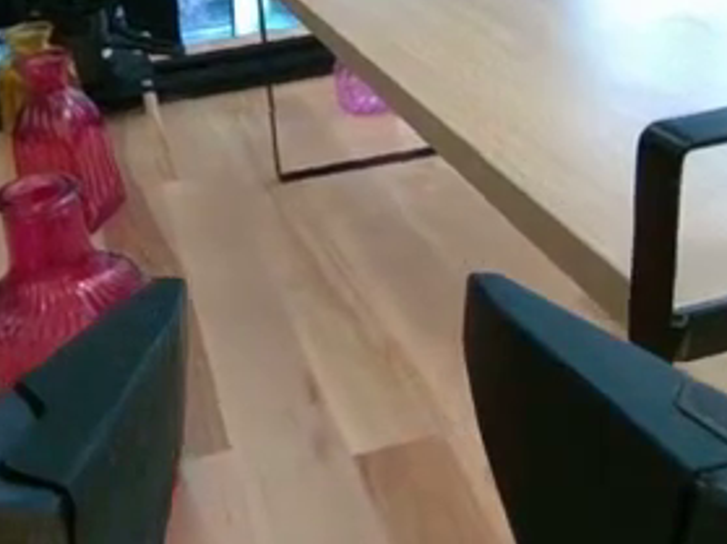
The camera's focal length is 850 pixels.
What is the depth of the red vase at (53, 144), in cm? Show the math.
Physical span ≈ 5.4 cm
Endpoints: (17, 157), (102, 129)
Apparent span = sqrt((102 - 17)^2 + (157 - 129)^2) = 89 px
Distance from the camera = focal length * physical span / apparent span = 850 * 5.4 / 89 = 51.6 cm
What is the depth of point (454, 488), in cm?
30.9
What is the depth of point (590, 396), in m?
0.074
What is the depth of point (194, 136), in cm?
67.3
